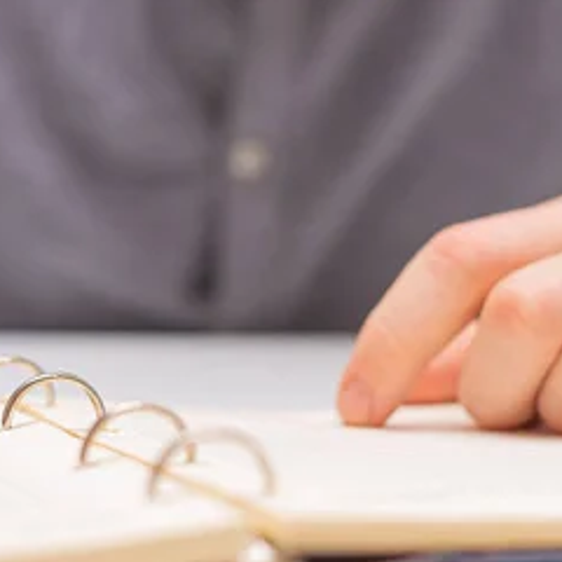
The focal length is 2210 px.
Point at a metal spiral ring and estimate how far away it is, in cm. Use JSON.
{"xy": [211, 439], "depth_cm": 47.8}
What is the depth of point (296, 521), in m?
0.458
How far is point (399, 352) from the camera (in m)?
0.671
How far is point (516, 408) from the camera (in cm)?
66.3
